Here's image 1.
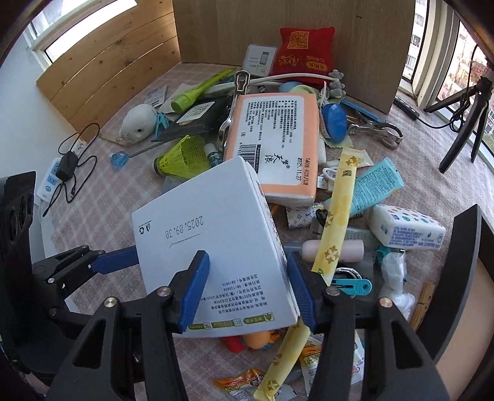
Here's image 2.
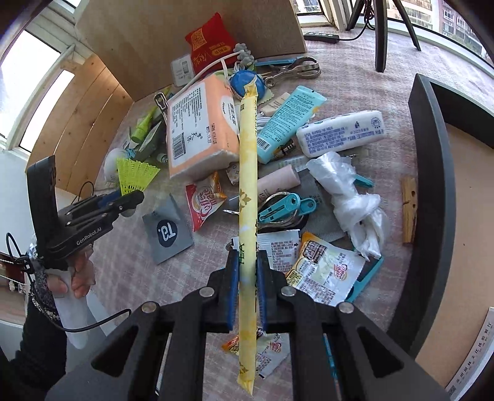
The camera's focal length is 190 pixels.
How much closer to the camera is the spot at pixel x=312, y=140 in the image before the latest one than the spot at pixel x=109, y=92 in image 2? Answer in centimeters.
26.9 centimeters
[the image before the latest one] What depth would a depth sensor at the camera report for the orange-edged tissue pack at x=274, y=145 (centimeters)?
15.3 centimeters
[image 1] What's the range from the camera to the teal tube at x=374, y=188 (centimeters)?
15.4 centimeters
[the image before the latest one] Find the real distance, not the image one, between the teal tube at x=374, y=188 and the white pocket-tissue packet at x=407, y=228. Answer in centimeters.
5.6 centimeters
